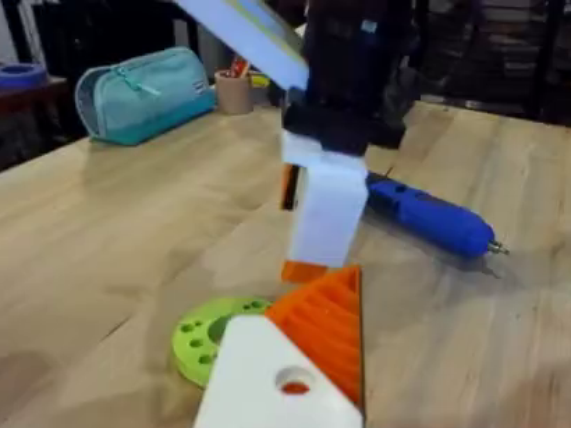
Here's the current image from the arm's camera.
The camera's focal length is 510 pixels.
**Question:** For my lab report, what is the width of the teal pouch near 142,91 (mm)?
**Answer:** approximately 111 millimetres

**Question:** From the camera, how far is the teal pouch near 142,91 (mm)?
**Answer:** approximately 716 millimetres

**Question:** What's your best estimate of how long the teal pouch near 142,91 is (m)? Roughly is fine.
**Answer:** approximately 0.21 metres

